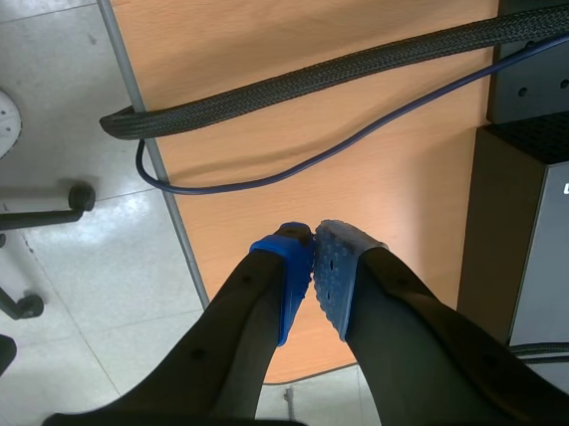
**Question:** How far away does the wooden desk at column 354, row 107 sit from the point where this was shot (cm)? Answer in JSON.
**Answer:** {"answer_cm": 28}

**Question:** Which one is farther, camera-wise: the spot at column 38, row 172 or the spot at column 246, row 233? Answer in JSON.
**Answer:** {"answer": "spot at column 38, row 172"}

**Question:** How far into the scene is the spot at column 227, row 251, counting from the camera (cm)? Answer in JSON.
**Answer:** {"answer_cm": 32}

